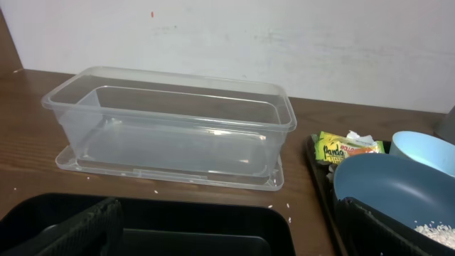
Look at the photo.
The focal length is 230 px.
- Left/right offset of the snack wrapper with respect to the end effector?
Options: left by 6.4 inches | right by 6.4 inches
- right by 6.4 inches
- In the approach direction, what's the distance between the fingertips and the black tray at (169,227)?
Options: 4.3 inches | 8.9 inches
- 4.3 inches
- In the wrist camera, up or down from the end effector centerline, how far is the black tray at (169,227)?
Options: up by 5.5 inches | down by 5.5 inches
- down by 5.5 inches
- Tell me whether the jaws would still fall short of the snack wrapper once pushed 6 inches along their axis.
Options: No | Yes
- Yes
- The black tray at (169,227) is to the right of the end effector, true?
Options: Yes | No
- No
